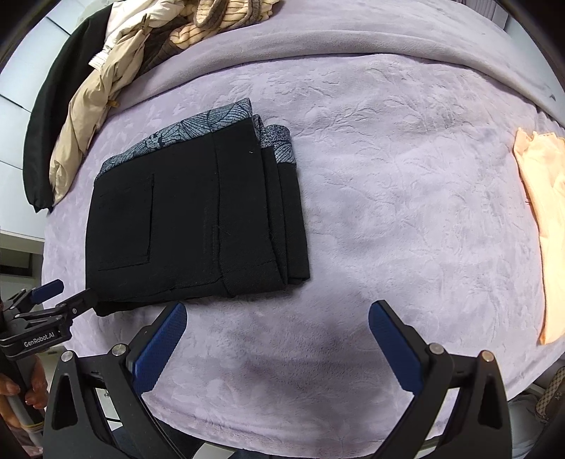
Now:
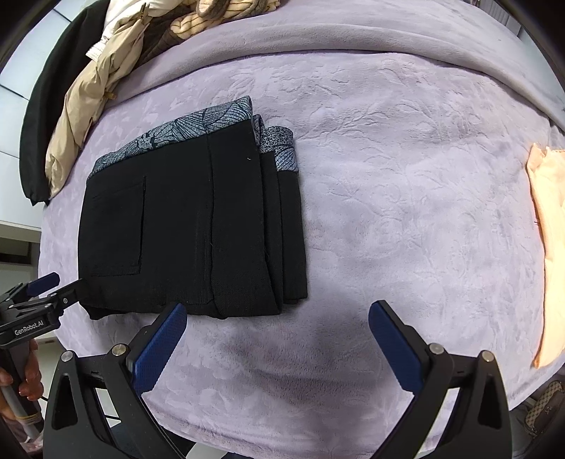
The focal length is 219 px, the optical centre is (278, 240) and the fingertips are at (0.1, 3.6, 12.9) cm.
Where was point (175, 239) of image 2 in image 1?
[184, 227]
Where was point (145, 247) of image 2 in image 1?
[154, 237]
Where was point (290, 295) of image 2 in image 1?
[294, 274]
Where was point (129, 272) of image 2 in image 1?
[138, 262]
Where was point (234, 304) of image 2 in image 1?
[242, 281]
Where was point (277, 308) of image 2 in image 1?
[283, 284]
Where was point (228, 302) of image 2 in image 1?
[236, 279]
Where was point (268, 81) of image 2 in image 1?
[265, 85]
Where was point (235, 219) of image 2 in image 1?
[240, 205]
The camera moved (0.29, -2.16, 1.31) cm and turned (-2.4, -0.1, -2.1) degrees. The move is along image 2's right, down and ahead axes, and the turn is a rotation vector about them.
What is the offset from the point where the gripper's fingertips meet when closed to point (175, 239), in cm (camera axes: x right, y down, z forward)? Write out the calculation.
In image 1: (184, 227)
Lens distortion: small
Without the rotation = (184, 227) rotated by (2.4, 0.1, 2.1) degrees = (185, 214)
Parallax in y = 214 - 239 = -25 px
Pixels from centre = 214 - 240 = -26 px
Depth = (focal length × move down - pixels from centre × move ahead) / parallax = (219 × (-2.16) - (-26) × 1.31) / (-25) = (-473.04 - (-34.06)) / (-25) = -438.98 / (-25) = 17.6 cm
Right of the camera ≈ -9.0 cm
Down from the camera ≈ -0.1 cm
Offset = (right, down, depth) - fingertips = (-9.0, -0.1, 17.6) - (0.1, 3.6, 12.9) = (-9.1, -3.7, 4.7) cm
Between the fingers? no
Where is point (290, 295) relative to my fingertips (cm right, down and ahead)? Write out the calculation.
In image 1: (294, 274)
Lens distortion: small
Without the rotation = (294, 274) rotated by (2.4, 0.1, 2.1) degrees = (293, 265)
Parallax in y = 265 - 295 = -30 px
Pixels from centre = 265 - 240 = 25 px
Depth = (focal length × move down - pixels from centre × move ahead) / parallax = (219 × (-2.16) - 25 × 1.31) / (-30) = (-473.04 - 32.75) / (-30) = -505.79 / (-30) = 16.9 cm
Right of the camera = (x - centre x) × depth / focal length = (290 - 278) × 16.9 / 219 = 0.9 cm
Down from the camera = (y - centre y) × depth / focal length = (295 - 240) × 16.9 / 219 = 4.2 cm
Offset = (right, down, depth) - fingertips = (0.9, 4.2, 16.9) - (0.1, 3.6, 12.9) = (0.8, 0.6, 4.0) cm
Between the fingers? no
